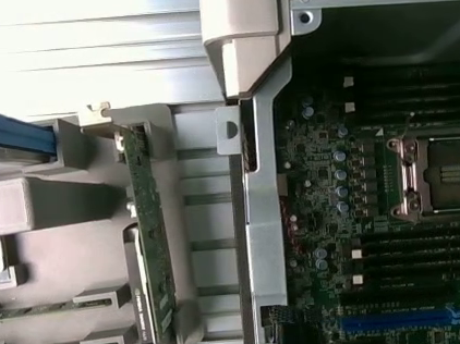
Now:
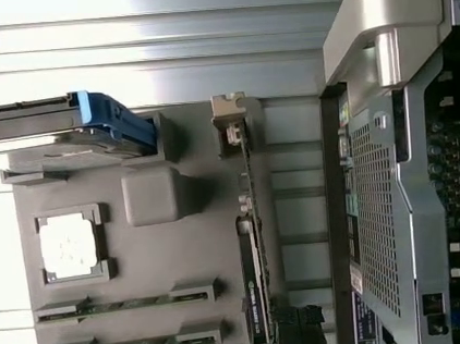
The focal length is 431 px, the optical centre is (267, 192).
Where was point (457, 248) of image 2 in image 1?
[358, 255]
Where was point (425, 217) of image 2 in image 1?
[261, 228]
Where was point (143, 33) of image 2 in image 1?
[55, 40]
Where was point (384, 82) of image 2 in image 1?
[228, 92]
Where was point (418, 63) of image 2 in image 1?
[256, 74]
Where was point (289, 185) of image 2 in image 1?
[199, 191]
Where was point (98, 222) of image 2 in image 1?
hidden
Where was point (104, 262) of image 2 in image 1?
[11, 268]
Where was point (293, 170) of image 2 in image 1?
[204, 176]
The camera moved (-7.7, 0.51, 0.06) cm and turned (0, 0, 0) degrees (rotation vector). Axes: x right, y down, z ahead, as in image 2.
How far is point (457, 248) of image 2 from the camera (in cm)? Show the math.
Same point in image 1: (358, 255)
Lens distortion: small
Without the rotation = (358, 255) rotated by (0, 0, 0) degrees = (358, 255)
Shift in x = 358 - 457 = -99 px
Pixels from centre = 358 - 267 = 91 px
Depth = (focal length * move right - pixels from centre * move ahead) / shift = (431 * (-7.7) - 91 * 0.06) / (-99) = (-3318.7 - 5.46) / (-99) = -3324.16 / (-99) = 33.6 cm
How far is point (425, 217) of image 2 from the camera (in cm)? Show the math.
Same point in image 1: (261, 228)
Lens distortion: small
Without the rotation = (261, 228) rotated by (0, 0, 0) degrees = (261, 228)
Shift in x = 261 - 425 = -164 px
Pixels from centre = 261 - 267 = -6 px
Depth = (focal length * move right - pixels from centre * move ahead) / shift = (431 * (-7.7) - (-6) * 0.06) / (-164) = (-3318.7 - (-0.36)) / (-164) = -3318.34 / (-164) = 20.2 cm
